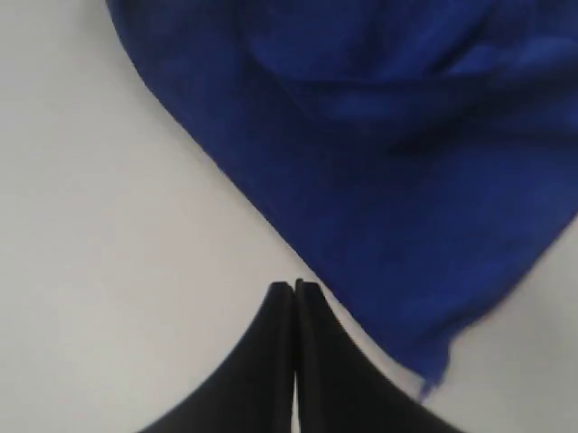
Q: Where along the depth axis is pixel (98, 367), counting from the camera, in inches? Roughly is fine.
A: Approx. 9 in
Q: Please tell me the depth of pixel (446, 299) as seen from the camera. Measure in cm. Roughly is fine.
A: Approx. 26 cm
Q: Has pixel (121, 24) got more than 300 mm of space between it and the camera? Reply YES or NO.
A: NO
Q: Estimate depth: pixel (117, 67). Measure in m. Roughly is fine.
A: Approx. 0.24 m
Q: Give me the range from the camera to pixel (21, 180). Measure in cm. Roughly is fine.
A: Approx. 23 cm
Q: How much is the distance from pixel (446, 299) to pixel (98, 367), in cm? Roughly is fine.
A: Approx. 20 cm
